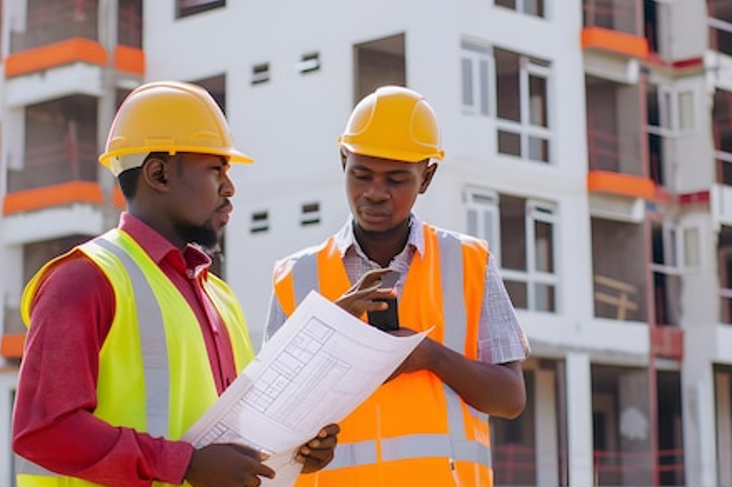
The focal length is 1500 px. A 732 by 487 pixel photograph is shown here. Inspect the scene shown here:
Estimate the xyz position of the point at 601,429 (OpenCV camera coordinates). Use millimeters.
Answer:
(4057, 3208, 25757)

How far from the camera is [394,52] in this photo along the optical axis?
2102 centimetres

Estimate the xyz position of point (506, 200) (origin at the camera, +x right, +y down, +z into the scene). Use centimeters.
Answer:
(198, -60, 2113)

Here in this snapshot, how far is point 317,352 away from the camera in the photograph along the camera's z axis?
2.55 m

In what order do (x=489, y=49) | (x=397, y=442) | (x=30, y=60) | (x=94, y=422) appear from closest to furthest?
(x=94, y=422)
(x=397, y=442)
(x=489, y=49)
(x=30, y=60)

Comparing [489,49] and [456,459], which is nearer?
[456,459]

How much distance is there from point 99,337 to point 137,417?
0.15 metres

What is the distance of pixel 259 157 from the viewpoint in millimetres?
21257

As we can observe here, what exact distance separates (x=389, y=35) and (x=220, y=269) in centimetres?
528

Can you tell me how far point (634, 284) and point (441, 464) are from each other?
782 inches

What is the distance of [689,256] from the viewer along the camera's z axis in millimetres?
23520

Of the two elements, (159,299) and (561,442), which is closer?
(159,299)

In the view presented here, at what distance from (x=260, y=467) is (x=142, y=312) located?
330mm

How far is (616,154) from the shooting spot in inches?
911

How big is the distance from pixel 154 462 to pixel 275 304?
1075mm

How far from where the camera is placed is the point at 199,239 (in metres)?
2.73

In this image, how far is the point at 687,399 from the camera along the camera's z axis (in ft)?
76.2

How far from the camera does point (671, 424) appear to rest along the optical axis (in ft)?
86.9

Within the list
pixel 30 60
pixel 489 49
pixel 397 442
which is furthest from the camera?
pixel 30 60

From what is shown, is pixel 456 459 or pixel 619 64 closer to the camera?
pixel 456 459

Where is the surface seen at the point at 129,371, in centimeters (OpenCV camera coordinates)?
(-39, 21, 250)

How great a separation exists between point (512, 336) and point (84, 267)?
121 centimetres

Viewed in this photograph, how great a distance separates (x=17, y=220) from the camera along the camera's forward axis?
24.3 meters
